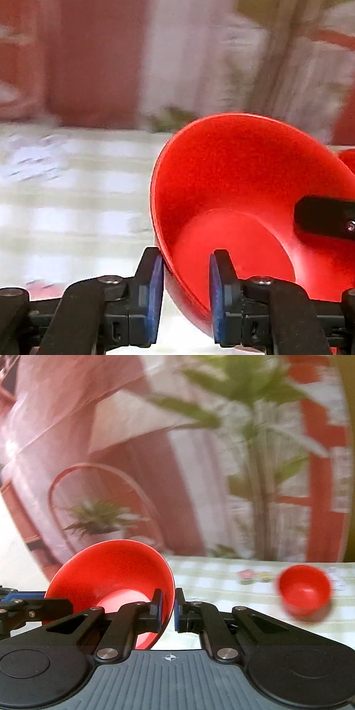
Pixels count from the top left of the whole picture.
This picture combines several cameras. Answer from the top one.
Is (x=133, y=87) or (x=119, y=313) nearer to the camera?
(x=119, y=313)

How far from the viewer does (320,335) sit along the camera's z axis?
7.5cm

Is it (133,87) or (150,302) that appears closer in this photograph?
(150,302)

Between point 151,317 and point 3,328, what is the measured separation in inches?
1.32

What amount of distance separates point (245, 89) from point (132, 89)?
144 mm

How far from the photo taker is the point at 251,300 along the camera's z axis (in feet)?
0.33

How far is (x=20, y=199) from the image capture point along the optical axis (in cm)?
45.4

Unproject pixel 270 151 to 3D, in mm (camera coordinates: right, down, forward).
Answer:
(39, -11, 191)

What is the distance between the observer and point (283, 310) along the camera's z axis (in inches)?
3.37

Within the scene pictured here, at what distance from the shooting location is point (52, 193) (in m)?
0.47

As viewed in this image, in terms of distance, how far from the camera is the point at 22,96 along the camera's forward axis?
0.53 metres

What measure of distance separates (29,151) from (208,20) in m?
0.25

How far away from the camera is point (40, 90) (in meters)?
0.54

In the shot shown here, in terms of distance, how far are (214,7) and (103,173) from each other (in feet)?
0.73

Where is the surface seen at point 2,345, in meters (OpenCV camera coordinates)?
(-0.031, 0.030, 0.073)

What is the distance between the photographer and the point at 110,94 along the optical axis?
21.99 inches
